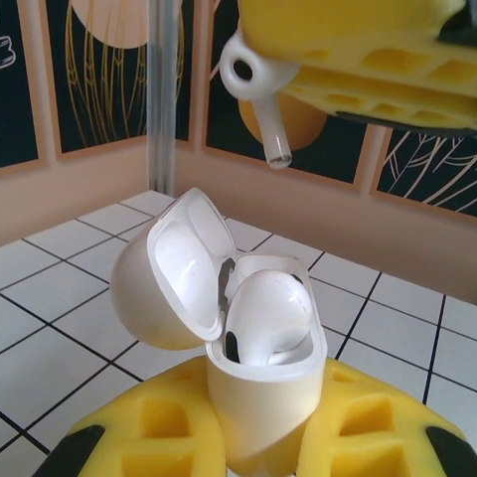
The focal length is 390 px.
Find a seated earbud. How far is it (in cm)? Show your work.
Location: (269, 315)
Endpoints: (228, 312), (309, 325)
Span in pixels = sqrt((309 - 228)**2 + (325 - 312)**2) = 82 px
Physical span ~ 1.4 cm
Depth = focal length * physical span / span in pixels = 390 * 1.4 / 82 = 6.7 cm
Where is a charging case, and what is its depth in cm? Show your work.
Location: (179, 275)
Endpoints: (155, 218), (307, 417)
Span in pixels = sqrt((307 - 155)**2 + (417 - 218)**2) = 250 px
Physical span ~ 4.3 cm
Depth = focal length * physical span / span in pixels = 390 * 4.3 / 250 = 6.7 cm
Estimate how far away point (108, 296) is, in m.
0.511
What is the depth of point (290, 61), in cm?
7.6
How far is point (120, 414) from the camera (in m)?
0.065
